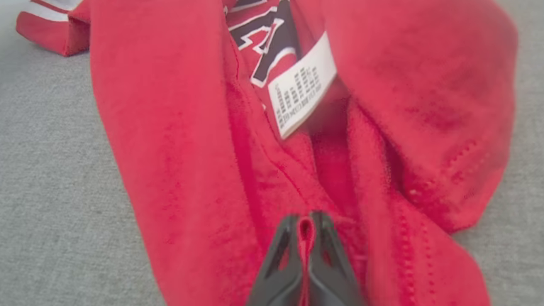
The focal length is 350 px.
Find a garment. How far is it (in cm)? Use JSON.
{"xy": [393, 162], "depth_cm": 9.4}
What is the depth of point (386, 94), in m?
0.09
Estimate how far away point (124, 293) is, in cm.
11.3
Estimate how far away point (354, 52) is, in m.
0.09
